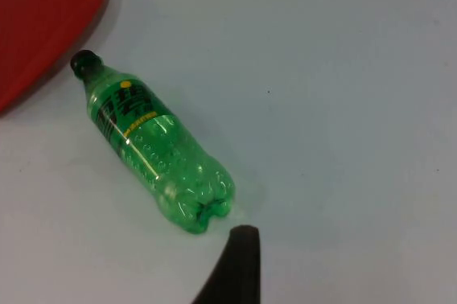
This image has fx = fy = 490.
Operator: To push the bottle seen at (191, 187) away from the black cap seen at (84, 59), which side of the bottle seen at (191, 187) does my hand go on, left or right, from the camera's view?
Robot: left
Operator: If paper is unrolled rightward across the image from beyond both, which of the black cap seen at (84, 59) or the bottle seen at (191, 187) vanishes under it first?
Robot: the black cap
